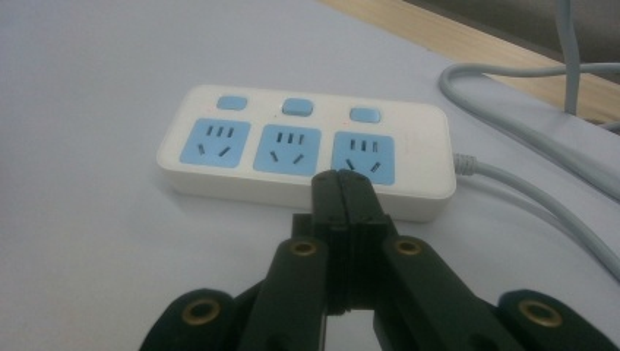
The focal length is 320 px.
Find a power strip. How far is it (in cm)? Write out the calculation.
Position in the image: (252, 139)
Opposite edges: (166, 133), (452, 166)
Size in the image = sqrt((452 - 166)^2 + (166 - 133)^2) = 288 px
True size: about 16.5 cm
Depth = focal length * true size / size in the image = 320 * 16.5 / 288 = 18.3 cm
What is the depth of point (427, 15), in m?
0.357
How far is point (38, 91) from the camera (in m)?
0.246
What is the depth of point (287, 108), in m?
0.195
